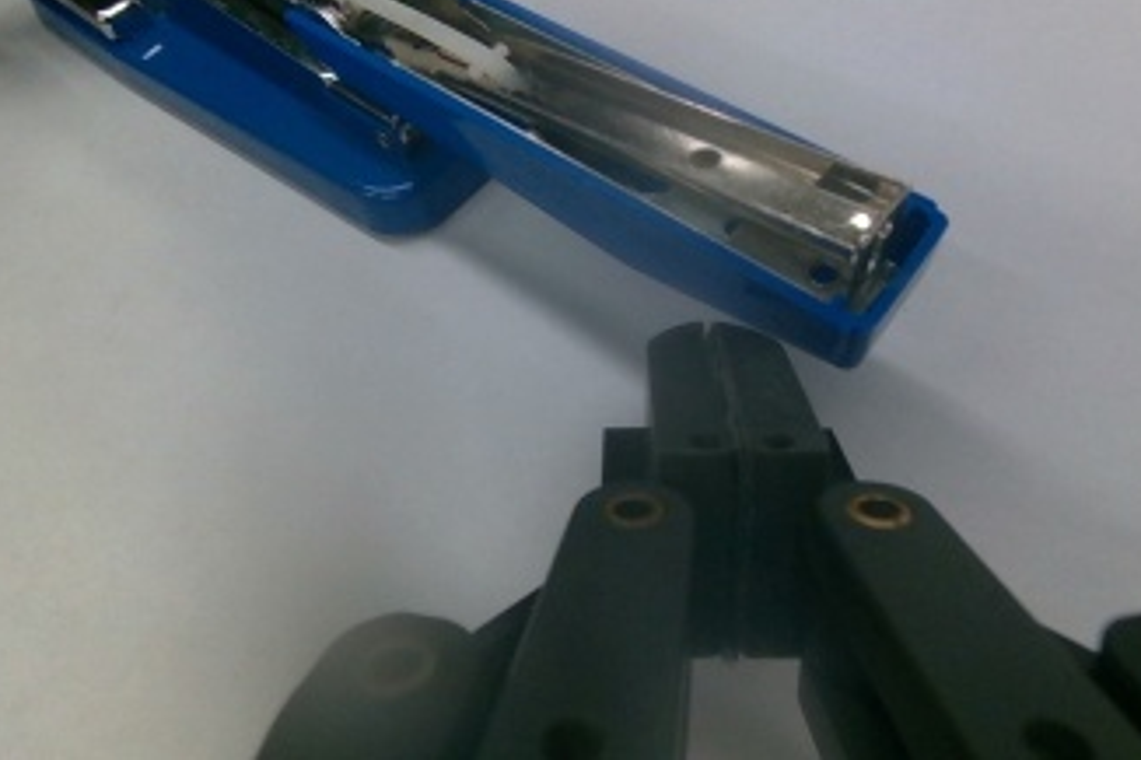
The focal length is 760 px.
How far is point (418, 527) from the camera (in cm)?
11.8
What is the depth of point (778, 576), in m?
0.077
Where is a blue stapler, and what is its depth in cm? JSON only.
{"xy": [376, 75], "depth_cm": 12.8}
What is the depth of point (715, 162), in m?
0.105
